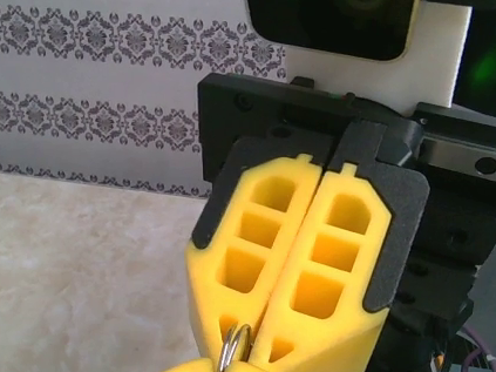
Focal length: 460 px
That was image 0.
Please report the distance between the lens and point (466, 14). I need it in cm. 11.5
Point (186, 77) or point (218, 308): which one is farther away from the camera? point (186, 77)
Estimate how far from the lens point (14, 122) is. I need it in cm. 74.6
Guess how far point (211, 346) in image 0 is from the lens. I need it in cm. 10.2
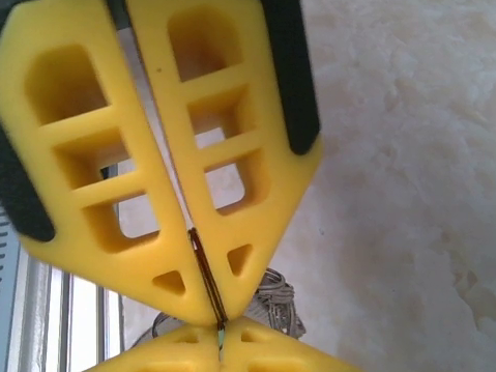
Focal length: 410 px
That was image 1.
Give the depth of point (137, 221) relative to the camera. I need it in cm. 35.6
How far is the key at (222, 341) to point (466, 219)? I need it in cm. 34.2
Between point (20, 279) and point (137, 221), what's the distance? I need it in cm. 11.1
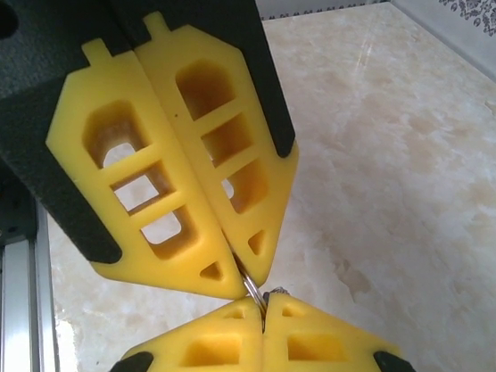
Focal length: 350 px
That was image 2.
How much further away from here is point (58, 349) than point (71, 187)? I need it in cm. 24.8
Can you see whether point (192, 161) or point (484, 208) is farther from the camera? point (484, 208)
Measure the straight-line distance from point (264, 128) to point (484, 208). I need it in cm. 44.2
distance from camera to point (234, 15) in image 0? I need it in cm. 62.4
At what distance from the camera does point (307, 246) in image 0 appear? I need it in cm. 11.3
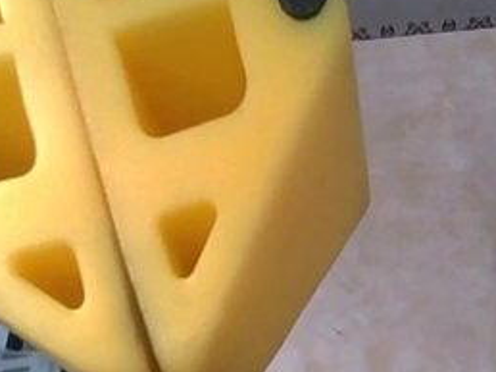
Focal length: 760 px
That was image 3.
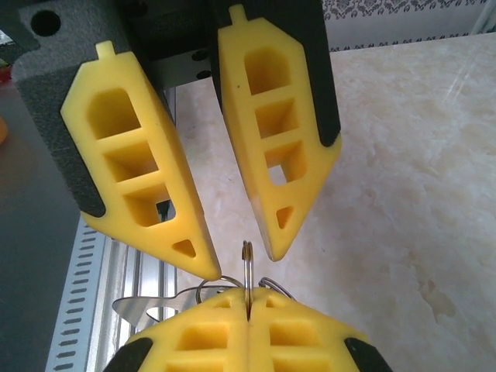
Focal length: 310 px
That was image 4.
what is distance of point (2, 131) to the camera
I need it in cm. 49.3
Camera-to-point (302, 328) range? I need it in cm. 7.1
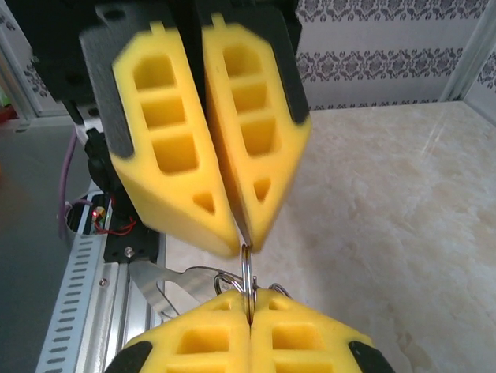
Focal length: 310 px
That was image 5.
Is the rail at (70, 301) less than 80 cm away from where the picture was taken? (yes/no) Yes
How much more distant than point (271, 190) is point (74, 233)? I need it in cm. 36.6
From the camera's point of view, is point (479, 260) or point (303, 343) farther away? point (479, 260)
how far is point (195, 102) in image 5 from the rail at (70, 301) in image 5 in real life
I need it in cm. 39.1
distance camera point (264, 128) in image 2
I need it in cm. 7.7
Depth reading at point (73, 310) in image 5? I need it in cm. 36.8
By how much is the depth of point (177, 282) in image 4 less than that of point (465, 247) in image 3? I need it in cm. 12.0
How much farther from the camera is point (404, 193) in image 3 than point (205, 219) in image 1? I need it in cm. 44.3
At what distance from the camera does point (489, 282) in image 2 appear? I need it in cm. 35.6
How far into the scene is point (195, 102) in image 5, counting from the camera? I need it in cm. 8.4
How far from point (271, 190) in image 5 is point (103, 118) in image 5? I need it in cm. 4.7
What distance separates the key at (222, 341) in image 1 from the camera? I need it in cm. 7.8
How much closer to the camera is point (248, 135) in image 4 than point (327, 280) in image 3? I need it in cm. 38.8
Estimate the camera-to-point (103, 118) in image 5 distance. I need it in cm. 7.9
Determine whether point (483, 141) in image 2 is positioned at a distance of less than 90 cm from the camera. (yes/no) Yes
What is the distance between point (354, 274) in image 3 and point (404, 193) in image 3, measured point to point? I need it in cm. 8.0
